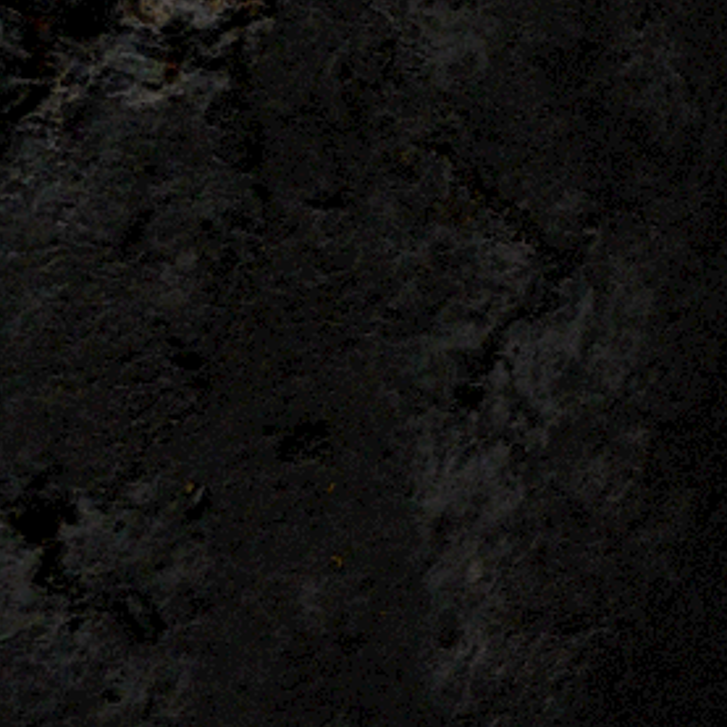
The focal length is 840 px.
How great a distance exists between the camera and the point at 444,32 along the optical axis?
1.82 metres

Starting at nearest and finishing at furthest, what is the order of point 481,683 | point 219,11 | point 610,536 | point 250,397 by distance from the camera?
point 219,11
point 250,397
point 481,683
point 610,536

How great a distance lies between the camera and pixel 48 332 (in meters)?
1.47

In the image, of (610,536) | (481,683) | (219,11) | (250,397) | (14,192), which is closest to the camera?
(14,192)

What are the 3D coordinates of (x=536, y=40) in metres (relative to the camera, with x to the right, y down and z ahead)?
(0.41, -0.77, 1.96)

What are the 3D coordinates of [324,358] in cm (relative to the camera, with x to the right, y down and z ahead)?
(-9, -2, 180)

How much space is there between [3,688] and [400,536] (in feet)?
2.84

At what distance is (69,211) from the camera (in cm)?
145

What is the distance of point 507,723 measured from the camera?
2.25 meters

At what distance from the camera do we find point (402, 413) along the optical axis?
6.34ft

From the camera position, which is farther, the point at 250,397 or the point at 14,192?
the point at 250,397

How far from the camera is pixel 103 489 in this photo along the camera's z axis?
159 centimetres

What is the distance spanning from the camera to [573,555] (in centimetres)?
229

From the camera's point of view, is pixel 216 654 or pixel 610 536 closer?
pixel 216 654

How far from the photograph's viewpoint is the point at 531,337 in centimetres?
210

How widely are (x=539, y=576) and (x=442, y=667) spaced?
33 centimetres

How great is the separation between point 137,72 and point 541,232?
1.05 metres

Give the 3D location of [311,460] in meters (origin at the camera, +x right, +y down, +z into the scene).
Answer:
(-0.12, 0.19, 1.83)

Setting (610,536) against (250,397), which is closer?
(250,397)

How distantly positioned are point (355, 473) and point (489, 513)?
395mm

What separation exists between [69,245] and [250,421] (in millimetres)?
518

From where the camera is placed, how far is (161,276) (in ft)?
5.15

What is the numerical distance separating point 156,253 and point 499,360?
2.91 feet
